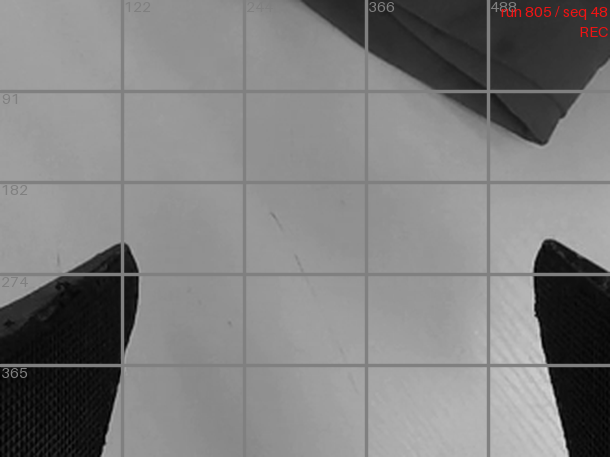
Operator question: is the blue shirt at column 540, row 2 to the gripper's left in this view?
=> No
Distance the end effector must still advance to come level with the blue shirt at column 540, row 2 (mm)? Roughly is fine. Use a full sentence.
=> The approach-axis offset between the TCP and the blue shirt at column 540, row 2 is 212 millimetres.
